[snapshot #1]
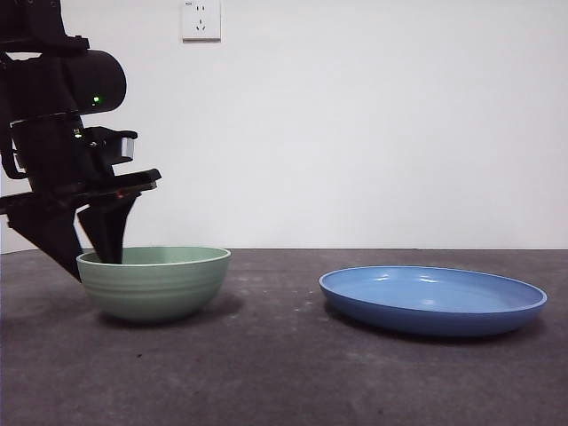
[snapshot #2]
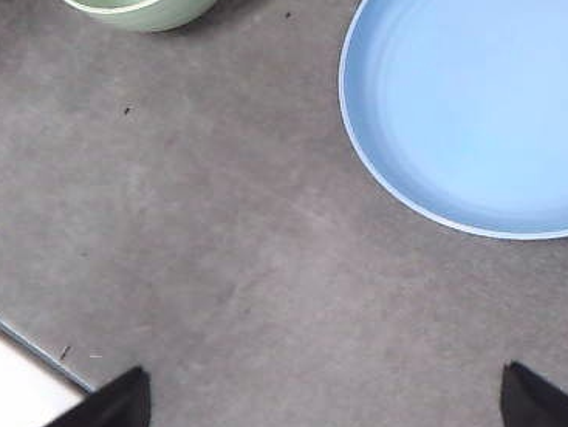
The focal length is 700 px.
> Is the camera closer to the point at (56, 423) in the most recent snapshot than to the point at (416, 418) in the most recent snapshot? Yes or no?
Yes
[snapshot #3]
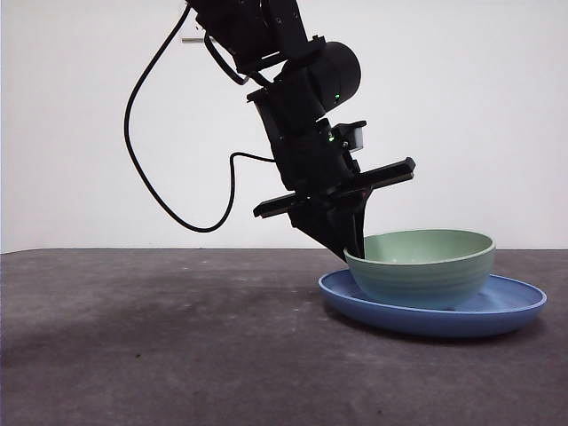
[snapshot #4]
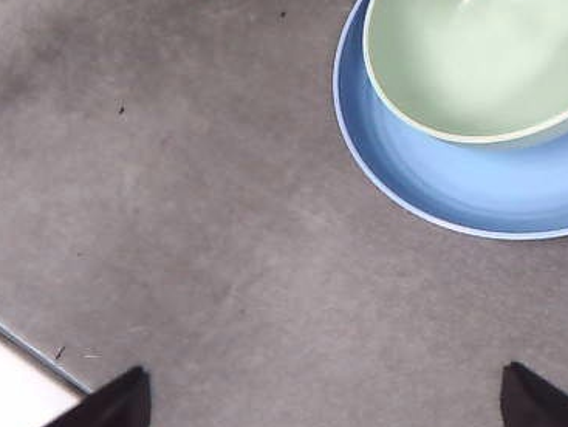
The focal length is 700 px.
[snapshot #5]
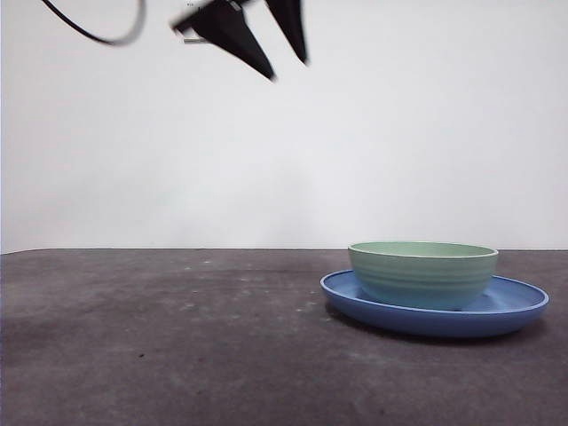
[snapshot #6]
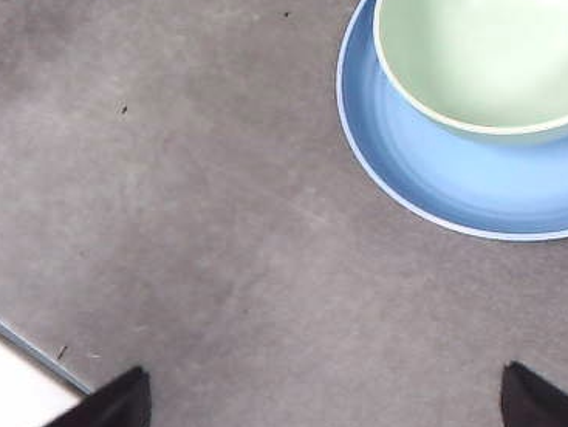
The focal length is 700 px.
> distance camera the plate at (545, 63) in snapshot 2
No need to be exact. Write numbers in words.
Thirty-seven centimetres
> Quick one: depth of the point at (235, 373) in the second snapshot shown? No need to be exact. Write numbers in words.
Thirty-seven centimetres
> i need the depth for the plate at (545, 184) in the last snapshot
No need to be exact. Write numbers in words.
Thirty-five centimetres
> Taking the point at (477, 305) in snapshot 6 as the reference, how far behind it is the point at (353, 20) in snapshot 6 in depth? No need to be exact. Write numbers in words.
Six centimetres
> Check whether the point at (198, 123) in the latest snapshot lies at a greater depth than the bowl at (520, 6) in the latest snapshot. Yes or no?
Yes
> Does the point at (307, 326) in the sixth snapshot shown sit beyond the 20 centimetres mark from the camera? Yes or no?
Yes
